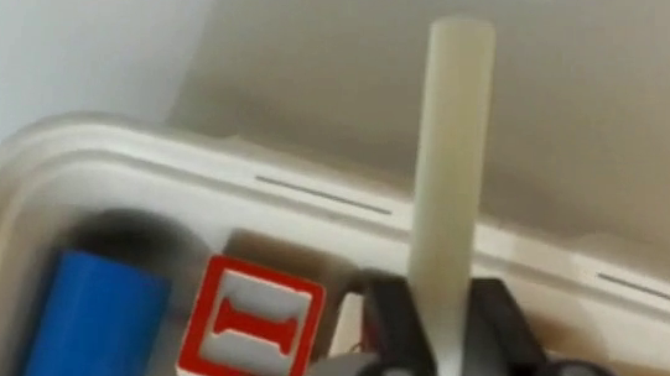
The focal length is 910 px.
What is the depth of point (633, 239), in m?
0.26
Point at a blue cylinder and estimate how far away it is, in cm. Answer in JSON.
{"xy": [83, 371], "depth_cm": 22.0}
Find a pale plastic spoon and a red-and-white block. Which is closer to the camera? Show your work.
Pale plastic spoon: pixel (452, 119), depth ~ 16.1 cm
Red-and-white block: pixel (250, 323), depth ~ 22.3 cm
Comparison: 16.1 < 22.3
Closer to the camera: pale plastic spoon
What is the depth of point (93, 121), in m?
0.21
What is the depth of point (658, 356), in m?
0.24
